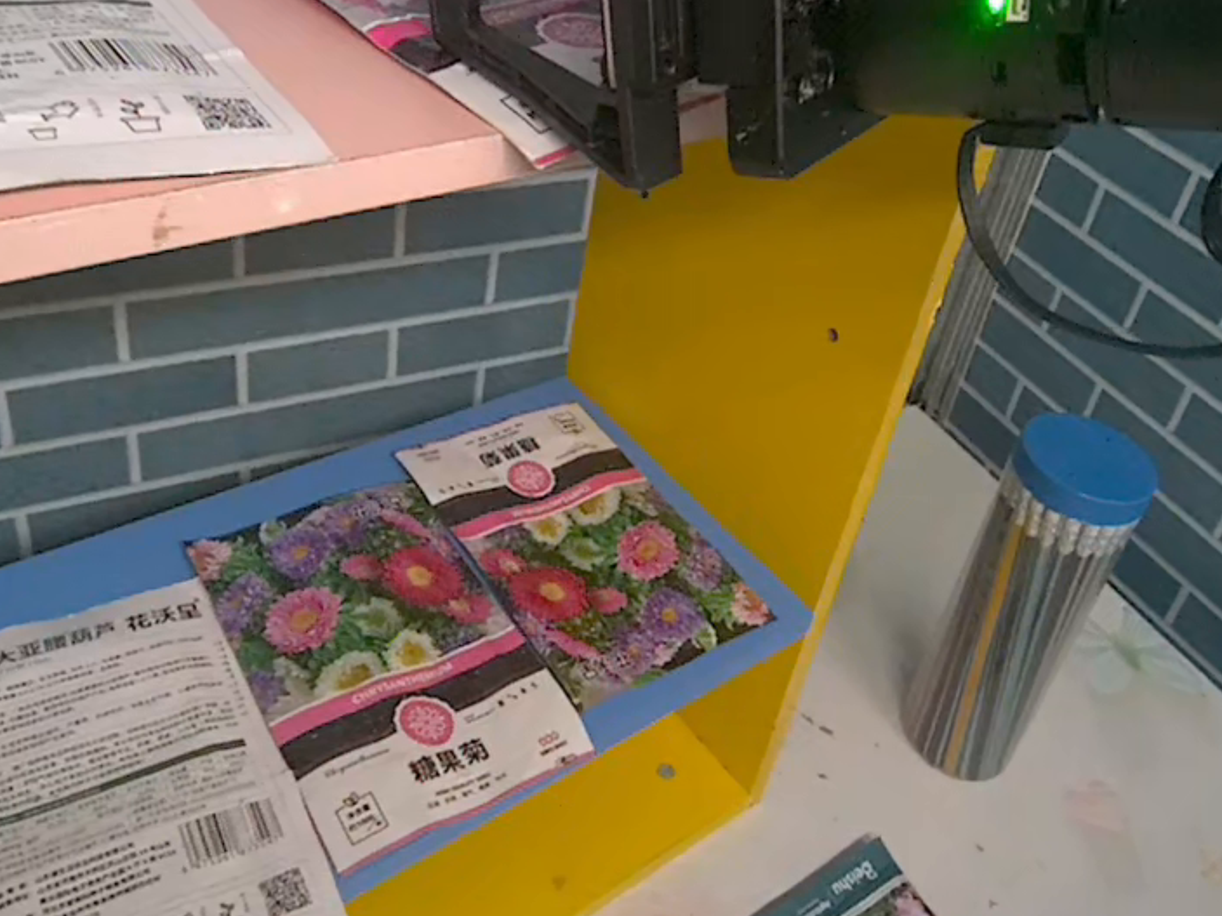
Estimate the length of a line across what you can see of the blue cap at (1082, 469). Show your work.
Actual size ≈ 6.8 cm
Edges: (1018, 448), (1154, 494)
Size in pixels = sqrt((1154 - 1018)^2 + (494 - 448)^2) = 144 px
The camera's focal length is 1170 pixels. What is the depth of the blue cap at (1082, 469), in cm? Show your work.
Distance = focal length * actual size / size in pixels = 1170 * 6.8 / 144 = 55.2 cm
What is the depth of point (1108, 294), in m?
0.846
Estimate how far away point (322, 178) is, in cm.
25.9
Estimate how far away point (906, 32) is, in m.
0.246
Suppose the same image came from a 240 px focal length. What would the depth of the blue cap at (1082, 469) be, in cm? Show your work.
Distance = focal length * actual size / size in pixels = 240 * 6.8 / 144 = 11.3 cm
